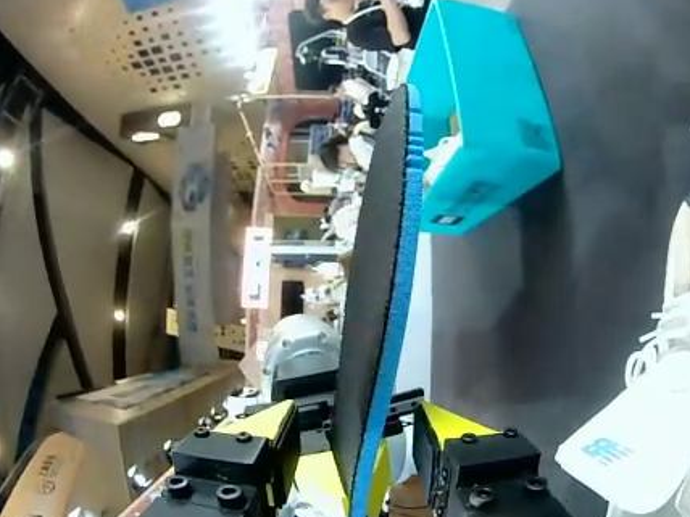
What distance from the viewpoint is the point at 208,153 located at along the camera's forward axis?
6445 millimetres

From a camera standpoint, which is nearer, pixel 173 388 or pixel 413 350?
pixel 413 350

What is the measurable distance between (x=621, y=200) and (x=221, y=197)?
7.487m

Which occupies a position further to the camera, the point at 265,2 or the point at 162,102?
the point at 162,102

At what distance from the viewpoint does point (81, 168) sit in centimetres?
488.6

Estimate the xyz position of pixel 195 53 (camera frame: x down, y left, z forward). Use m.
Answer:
(-3.981, 2.880, 5.222)

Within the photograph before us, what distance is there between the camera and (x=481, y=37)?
38.2 cm

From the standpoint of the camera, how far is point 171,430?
207.67 inches

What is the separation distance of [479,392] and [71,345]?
6810 millimetres

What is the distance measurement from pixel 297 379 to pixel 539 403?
343 mm

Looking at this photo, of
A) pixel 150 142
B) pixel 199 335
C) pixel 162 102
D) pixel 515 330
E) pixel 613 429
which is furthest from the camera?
pixel 199 335

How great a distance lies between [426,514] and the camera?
4.792 feet

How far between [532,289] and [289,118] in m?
6.562

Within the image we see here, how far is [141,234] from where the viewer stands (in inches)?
276.01

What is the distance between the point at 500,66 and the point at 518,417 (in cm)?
50.3

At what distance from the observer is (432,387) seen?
84.6 cm

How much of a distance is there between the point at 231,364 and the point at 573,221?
8.299 metres

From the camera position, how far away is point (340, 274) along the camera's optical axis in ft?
5.643

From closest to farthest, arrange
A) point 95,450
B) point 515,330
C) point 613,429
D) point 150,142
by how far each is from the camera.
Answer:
point 613,429, point 515,330, point 95,450, point 150,142

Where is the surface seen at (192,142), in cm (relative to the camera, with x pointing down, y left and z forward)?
(-246.7, 319.3, 633.2)

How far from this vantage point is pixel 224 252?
23.649 feet

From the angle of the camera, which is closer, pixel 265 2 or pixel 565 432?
pixel 565 432

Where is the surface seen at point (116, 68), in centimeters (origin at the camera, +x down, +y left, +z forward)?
(-386.5, 454.4, 483.2)
